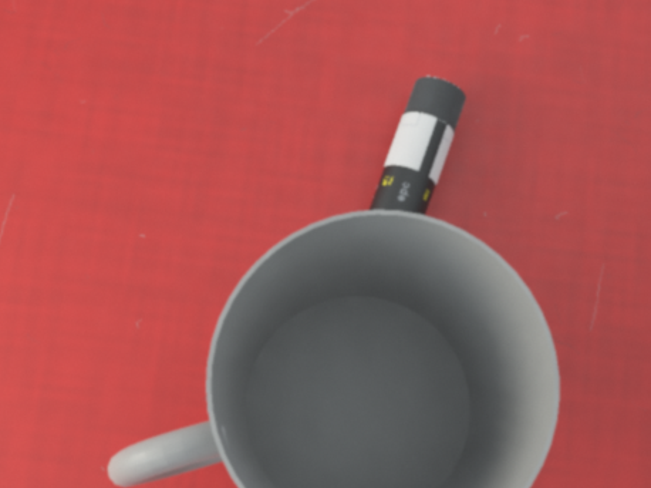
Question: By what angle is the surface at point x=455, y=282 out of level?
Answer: 89 deg

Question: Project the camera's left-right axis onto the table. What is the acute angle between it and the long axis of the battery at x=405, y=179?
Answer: 70 deg

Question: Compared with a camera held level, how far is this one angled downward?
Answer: 76 deg

